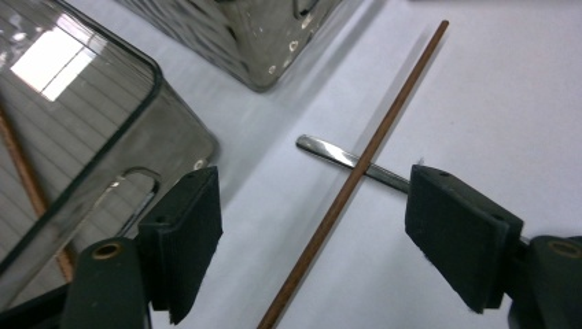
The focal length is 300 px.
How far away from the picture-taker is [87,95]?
0.627 feet

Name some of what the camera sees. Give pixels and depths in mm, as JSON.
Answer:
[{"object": "brown chopstick", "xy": [350, 185], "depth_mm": 163}]

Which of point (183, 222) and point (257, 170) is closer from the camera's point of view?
point (183, 222)

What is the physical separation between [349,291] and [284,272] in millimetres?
35

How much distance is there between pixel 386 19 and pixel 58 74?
0.718 ft

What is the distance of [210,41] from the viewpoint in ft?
0.516

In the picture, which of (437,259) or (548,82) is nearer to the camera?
(437,259)

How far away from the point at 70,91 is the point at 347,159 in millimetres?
183

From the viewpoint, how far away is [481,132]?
6.62 inches

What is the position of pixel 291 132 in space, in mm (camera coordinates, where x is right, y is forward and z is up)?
(0, 177, 19)

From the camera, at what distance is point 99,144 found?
7.15 inches

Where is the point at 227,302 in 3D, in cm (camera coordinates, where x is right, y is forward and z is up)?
(-3.4, 15.6, -7.3)

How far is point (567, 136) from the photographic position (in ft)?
0.537

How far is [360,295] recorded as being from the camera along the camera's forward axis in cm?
15.2

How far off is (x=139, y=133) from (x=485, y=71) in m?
0.190

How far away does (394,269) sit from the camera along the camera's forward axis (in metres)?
0.154

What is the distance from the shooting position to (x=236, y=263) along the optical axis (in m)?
0.161

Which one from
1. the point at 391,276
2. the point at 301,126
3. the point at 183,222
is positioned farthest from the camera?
the point at 301,126
